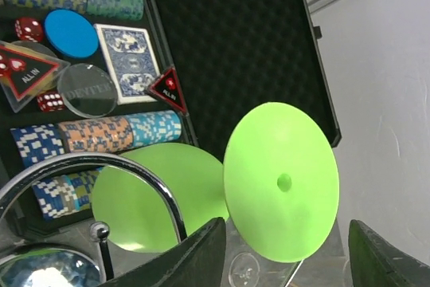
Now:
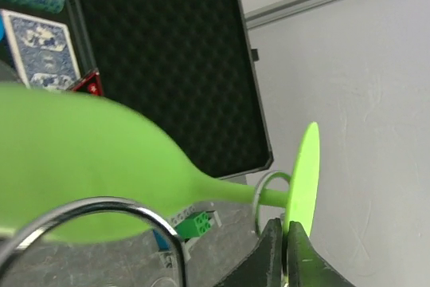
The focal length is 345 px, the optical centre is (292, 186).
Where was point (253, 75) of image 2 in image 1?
[317, 53]
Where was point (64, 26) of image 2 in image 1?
[145, 31]
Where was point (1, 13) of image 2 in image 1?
[96, 27]
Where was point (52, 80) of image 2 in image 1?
[136, 79]
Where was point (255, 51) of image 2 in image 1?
[317, 28]
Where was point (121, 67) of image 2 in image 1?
[194, 60]
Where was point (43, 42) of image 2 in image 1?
[128, 47]
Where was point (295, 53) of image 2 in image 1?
[369, 26]
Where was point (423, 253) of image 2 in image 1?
out of view
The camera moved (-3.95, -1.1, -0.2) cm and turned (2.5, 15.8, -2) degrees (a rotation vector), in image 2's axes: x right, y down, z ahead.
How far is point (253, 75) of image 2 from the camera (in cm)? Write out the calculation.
Same point in image 1: (317, 53)
Lens distortion: small
With the camera's turn undone = (317, 53) rotated by (-2.5, -15.8, 2) degrees = (226, 67)
Parallax in x = 226 - 253 = -27 px
Pixels from centre = 226 - 292 = -66 px
Depth = (focal length * move right - pixels from centre * move ahead) / parallax = (345 * (-3.95) - (-66) * (-0.2)) / (-27) = (-1362.75 - 13.2) / (-27) = -1375.95 / (-27) = 51.0 cm
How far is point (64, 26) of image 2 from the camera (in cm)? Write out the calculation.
Same point in image 1: (145, 31)
Lens distortion: small
With the camera's turn undone = (145, 31) rotated by (-2.5, -15.8, 2) degrees = (25, 16)
Parallax in x = 25 - 64 = -39 px
Pixels from centre = 25 - 292 = -267 px
Depth = (focal length * move right - pixels from centre * move ahead) / parallax = (345 * (-3.95) - (-267) * (-0.2)) / (-39) = (-1362.75 - 53.4) / (-39) = -1416.15 / (-39) = 36.3 cm
